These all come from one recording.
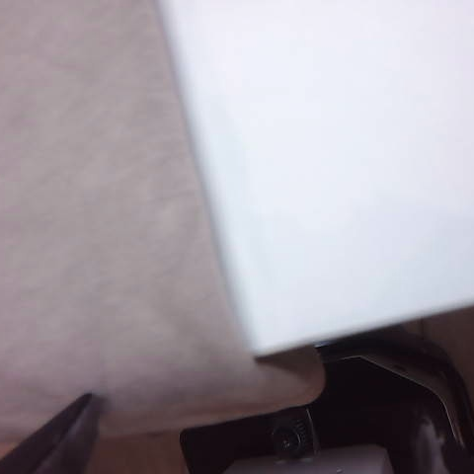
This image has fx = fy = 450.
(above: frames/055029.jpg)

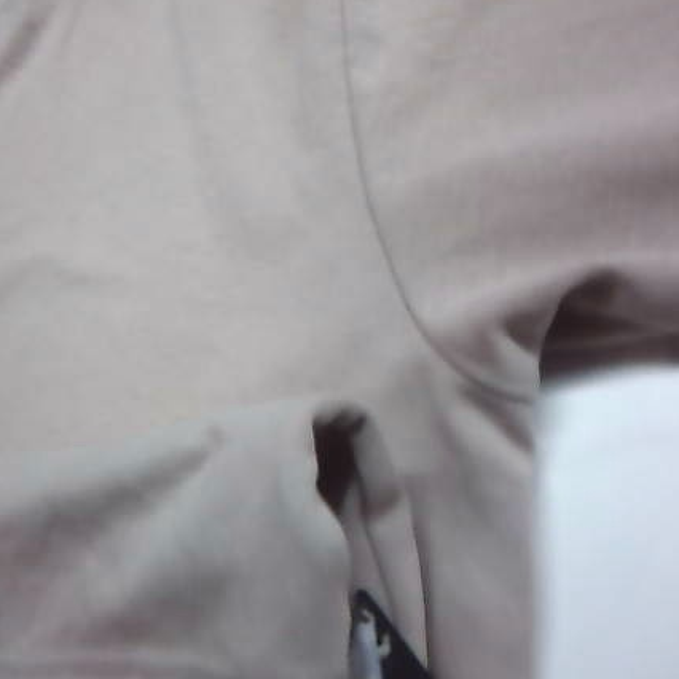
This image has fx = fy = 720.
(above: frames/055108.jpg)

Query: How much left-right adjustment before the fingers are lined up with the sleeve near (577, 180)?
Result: 90 mm right
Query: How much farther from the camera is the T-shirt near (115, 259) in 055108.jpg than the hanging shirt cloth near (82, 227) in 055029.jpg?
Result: 155 mm
